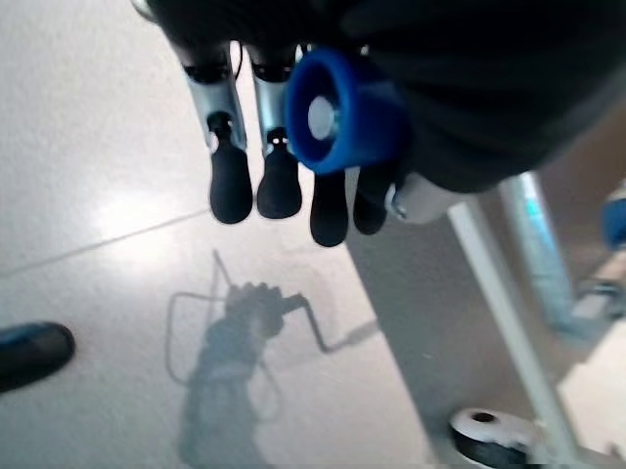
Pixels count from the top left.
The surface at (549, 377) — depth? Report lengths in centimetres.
approx. 40.9 cm
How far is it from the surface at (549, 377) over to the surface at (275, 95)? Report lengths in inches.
approx. 19.5 in
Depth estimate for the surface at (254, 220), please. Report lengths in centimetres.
approx. 50.1 cm
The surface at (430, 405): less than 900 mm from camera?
yep
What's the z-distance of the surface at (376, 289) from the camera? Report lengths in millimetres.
approx. 549 mm
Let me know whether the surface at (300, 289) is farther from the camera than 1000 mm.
nope
